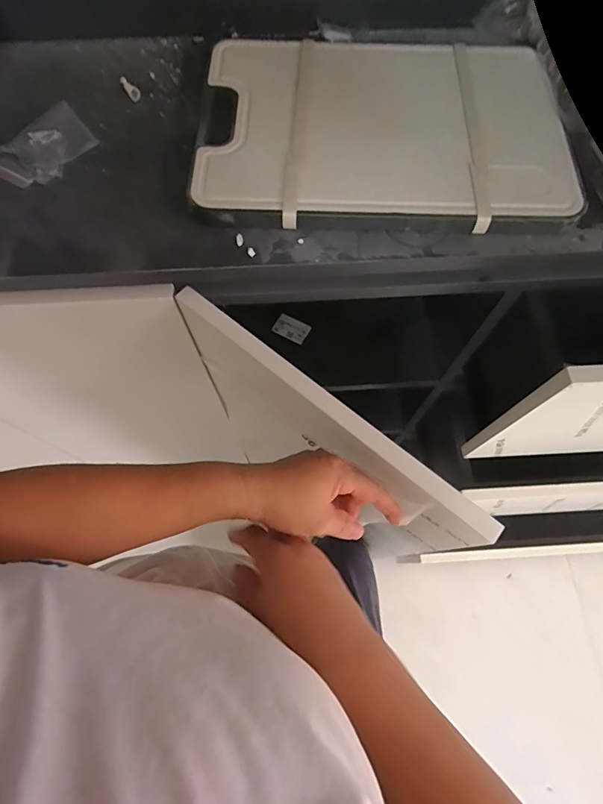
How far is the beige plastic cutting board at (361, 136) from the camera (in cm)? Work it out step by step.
Opposite edges: (195, 151), (574, 161)
Physical size ≈ 37.5 cm
Apparent size = √((574 - 195)² + (161 - 151)²) = 379 px
Focal length ≈ 430 px
Depth = focal length · physical size / apparent size = 430 · 37.5 / 379 = 42.5 cm
